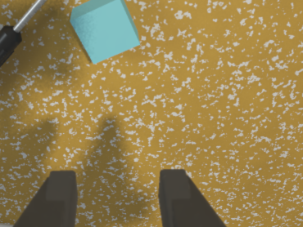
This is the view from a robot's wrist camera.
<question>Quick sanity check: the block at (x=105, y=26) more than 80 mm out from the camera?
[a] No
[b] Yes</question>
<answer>[b]</answer>
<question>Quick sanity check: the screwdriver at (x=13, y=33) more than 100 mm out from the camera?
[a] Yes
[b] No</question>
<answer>[a]</answer>
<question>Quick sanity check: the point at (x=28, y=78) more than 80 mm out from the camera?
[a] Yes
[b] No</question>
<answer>[a]</answer>
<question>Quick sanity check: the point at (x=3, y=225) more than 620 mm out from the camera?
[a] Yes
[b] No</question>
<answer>[b]</answer>
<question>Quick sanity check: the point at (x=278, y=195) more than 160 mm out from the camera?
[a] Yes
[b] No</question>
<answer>[a]</answer>
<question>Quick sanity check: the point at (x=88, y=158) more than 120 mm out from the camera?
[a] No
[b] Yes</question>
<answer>[b]</answer>
